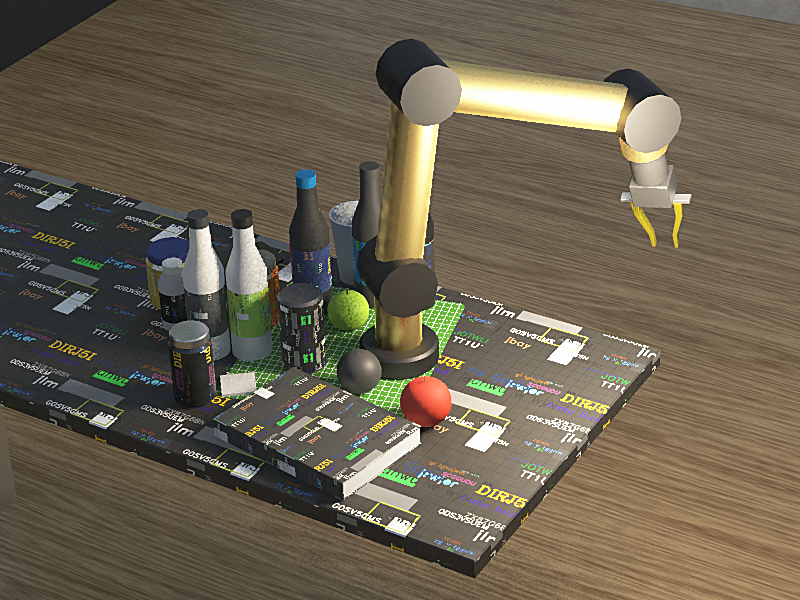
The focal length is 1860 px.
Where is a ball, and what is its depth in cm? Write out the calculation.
Position in the image: (359, 371)
Edges: (359, 349), (359, 393)
Apparent span = 393 - 349 = 44 px
Physical span ≈ 6.2 cm
Depth = focal length * physical span / apparent span = 1860 * 6.2 / 44 = 262.1 cm
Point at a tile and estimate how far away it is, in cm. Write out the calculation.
Position in the image: (238, 384)
Edges: (221, 386), (255, 382)
Apparent span = sqrt((255 - 221)^2 + (386 - 382)^2) = 34 px
Physical span ≈ 5.0 cm
Depth = focal length * physical span / apparent span = 1860 * 5.0 / 34 = 273.5 cm
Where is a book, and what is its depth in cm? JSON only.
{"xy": [318, 432], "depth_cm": 253.8}
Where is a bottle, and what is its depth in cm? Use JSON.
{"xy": [172, 293], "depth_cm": 278.8}
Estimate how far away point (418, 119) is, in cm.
249.7
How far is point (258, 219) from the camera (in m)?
4.798
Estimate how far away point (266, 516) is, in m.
3.742
